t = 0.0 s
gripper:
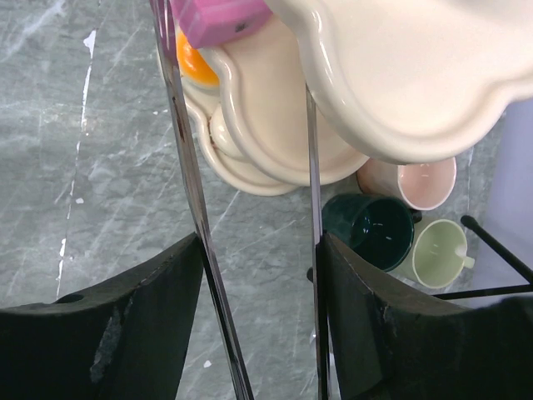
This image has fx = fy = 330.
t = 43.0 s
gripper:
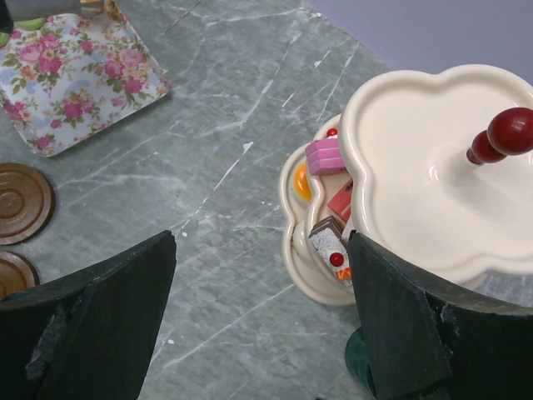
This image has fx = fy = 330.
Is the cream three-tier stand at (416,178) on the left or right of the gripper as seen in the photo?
right
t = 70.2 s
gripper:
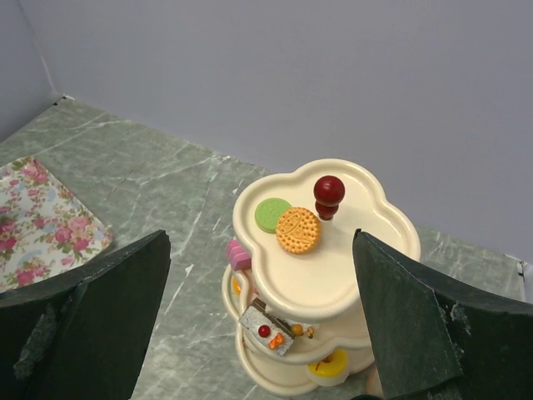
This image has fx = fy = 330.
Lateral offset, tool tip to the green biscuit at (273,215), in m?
0.005 meters right
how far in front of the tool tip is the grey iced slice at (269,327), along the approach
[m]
0.042 meters
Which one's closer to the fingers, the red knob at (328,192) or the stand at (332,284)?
the red knob
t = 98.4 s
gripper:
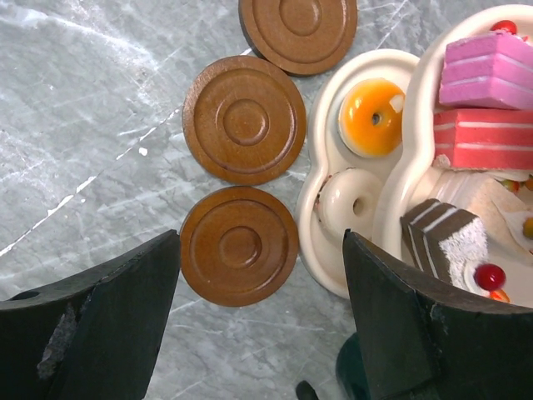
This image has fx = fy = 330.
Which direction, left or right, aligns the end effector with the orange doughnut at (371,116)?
right
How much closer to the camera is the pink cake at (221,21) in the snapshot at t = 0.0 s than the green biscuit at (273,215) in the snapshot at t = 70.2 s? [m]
0.160 meters
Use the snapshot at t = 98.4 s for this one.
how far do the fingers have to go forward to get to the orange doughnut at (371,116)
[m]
0.161 meters
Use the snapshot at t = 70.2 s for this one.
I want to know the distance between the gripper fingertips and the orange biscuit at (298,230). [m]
0.193 meters
